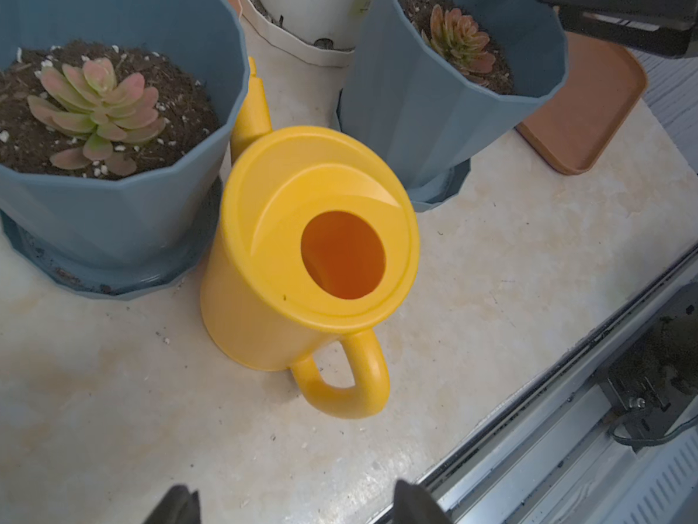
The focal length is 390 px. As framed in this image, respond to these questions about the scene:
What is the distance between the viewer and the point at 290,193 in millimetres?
167

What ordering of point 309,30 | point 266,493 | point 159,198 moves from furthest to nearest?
point 309,30 → point 266,493 → point 159,198

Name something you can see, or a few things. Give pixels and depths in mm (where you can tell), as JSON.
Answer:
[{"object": "yellow watering can", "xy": [311, 247]}, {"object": "pink-green succulent", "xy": [100, 107], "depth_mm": 171}]

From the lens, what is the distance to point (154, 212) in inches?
6.30

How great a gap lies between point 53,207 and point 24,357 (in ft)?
0.386

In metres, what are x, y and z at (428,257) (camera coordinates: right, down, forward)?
(0.065, -0.003, 0.353)

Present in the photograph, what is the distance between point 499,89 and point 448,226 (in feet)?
0.381

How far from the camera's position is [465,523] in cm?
28.5

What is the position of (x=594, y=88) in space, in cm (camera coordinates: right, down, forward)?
(30.3, -20.6, 56.2)

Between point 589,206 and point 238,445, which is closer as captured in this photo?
point 238,445

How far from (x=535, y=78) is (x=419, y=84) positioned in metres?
0.092

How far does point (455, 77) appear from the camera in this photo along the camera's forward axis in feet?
0.772

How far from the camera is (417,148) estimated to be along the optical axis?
0.290 m

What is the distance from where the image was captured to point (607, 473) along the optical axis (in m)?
0.359

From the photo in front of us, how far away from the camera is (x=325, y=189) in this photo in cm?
17.5

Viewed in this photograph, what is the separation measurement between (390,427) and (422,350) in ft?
0.205

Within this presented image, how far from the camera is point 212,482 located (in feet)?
0.724

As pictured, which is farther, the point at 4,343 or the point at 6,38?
the point at 4,343
